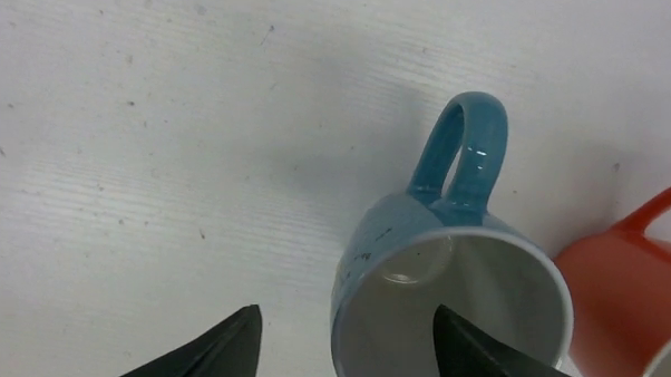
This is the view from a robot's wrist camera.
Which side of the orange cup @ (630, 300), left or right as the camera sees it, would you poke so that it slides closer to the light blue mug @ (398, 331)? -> right
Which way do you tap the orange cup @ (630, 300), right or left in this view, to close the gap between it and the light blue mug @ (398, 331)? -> left
